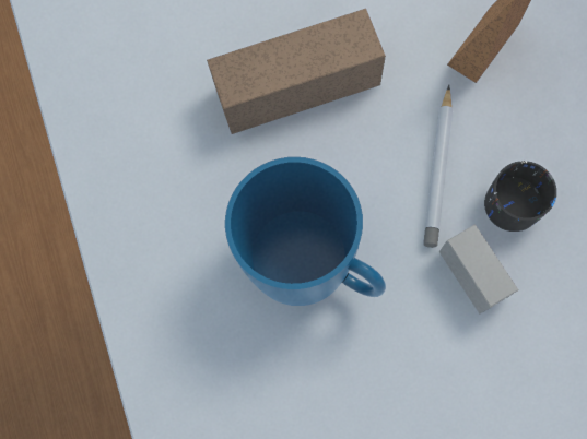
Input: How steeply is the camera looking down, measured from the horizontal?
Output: Approximately 73 degrees
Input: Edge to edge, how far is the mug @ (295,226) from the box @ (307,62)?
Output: Approximately 0.078 m
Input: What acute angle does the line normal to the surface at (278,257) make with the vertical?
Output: Approximately 0 degrees
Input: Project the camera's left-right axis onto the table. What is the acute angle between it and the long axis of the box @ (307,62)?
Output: Approximately 19 degrees
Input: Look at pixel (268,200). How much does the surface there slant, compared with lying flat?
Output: Approximately 86 degrees
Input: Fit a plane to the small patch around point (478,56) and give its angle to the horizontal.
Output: Approximately 90 degrees
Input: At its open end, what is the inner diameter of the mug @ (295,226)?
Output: Approximately 0.090 m
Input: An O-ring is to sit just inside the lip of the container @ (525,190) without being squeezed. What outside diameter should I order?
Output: Approximately 0.047 m
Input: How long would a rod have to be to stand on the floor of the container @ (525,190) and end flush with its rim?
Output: Approximately 0.031 m
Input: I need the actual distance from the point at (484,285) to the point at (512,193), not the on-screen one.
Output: Approximately 0.099 m
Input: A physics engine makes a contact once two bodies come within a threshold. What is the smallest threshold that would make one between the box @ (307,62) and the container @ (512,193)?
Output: Approximately 0.133 m
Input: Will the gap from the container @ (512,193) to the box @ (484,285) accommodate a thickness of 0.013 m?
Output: Yep
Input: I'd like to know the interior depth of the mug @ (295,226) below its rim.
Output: Approximately 0.097 m
